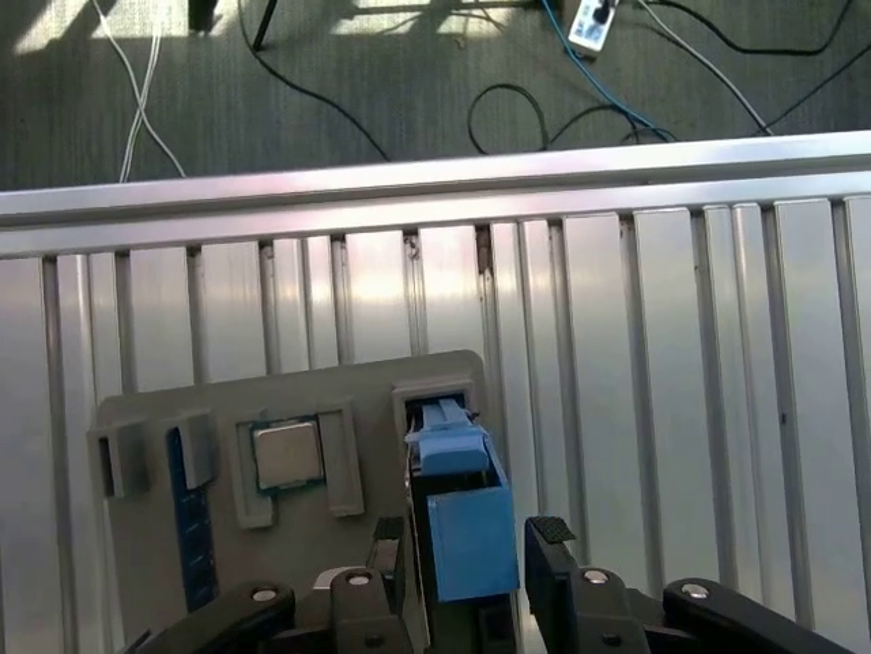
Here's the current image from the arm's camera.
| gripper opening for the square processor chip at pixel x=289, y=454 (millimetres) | 31 |
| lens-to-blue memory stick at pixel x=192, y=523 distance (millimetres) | 266 |
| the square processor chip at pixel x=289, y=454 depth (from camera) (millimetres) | 274 |
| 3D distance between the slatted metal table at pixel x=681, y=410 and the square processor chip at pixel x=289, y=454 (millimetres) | 211 |
